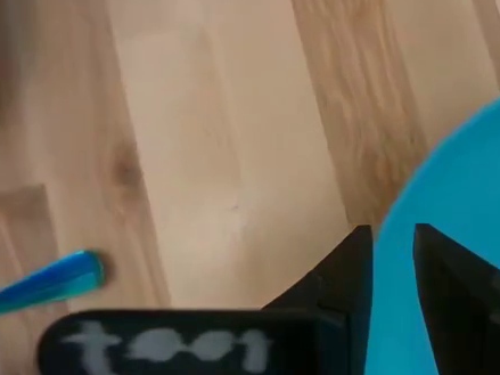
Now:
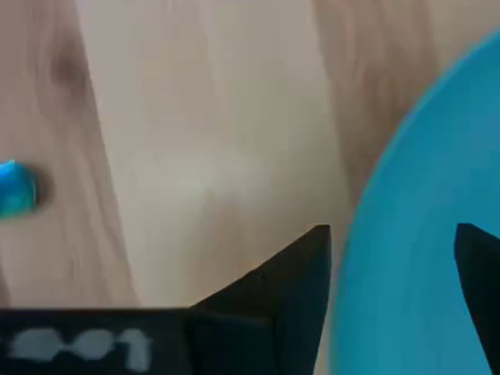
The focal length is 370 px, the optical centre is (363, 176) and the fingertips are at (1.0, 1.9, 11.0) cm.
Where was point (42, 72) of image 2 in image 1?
[105, 176]
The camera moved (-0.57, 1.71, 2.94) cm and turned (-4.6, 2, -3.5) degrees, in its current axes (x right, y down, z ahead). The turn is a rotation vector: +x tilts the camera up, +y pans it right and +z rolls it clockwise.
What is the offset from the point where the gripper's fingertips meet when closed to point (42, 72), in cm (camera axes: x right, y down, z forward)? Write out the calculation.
In image 1: (105, 176)
Lens distortion: small
Corrected for the turn = (105, 176) rotated by (4.6, -2, 3.5) degrees = (85, 129)
Shift in y = 129 - 72 = 57 px
Pixels from centre = 129 - 176 = -47 px
Depth = (focal length · move down - pixels from centre · move ahead) / shift = (370 · 1.71 - (-47) · 2.94) / 57 = (632.7 - (-138.18)) / 57 = 770.88 / 57 = 13.5 cm
Right of the camera ≈ -11.9 cm
Down from the camera ≈ -3.9 cm
Offset = (right, down, depth) - fingertips = (-11.9, -3.9, 13.5) - (1.0, 1.9, 11.0) = (-12.9, -5.8, 2.5) cm
Between the fingers? no
